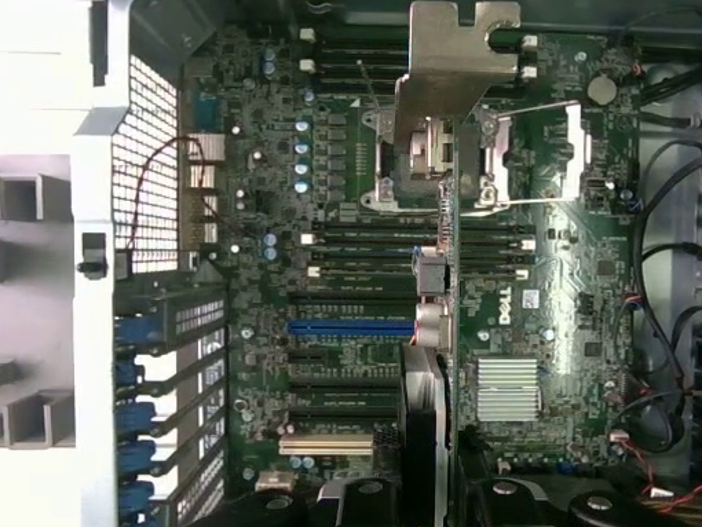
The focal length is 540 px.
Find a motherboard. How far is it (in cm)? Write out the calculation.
Position in the image: (324, 216)
Opposite edges: (208, 260), (628, 234)
Apparent size = √((628 - 208)² + (260 - 234)²) = 421 px
True size ≈ 29.2 cm
Distance = focal length · true size / apparent size = 540 · 29.2 / 421 = 37.5 cm
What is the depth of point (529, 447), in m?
0.385
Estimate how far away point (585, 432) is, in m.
0.387
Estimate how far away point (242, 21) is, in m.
0.357
